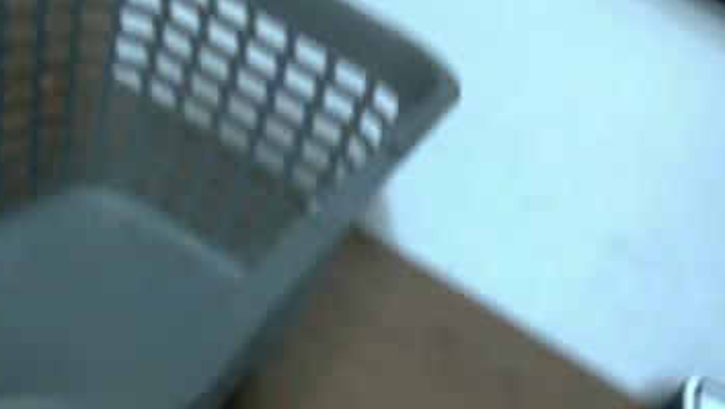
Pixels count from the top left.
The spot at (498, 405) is 0 millimeters above the table.
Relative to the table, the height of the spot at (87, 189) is 41 millimeters.
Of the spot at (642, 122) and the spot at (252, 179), the spot at (642, 122) is higher.
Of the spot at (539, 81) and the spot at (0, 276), the spot at (0, 276) is lower.
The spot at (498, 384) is 0 millimeters above the table.
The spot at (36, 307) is 31 millimeters above the table.
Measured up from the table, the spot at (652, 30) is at 336 millimeters.
